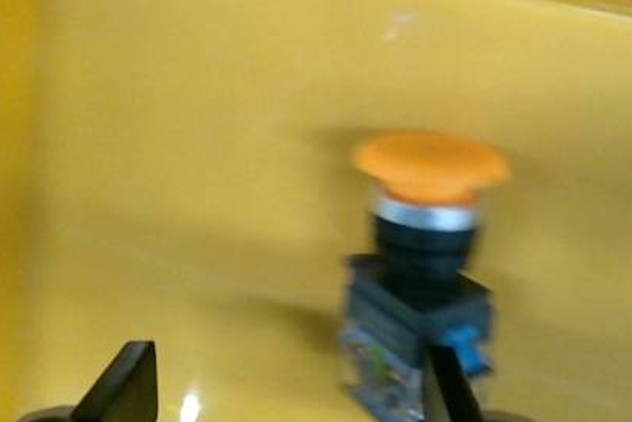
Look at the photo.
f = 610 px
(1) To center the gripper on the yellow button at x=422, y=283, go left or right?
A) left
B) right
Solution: B
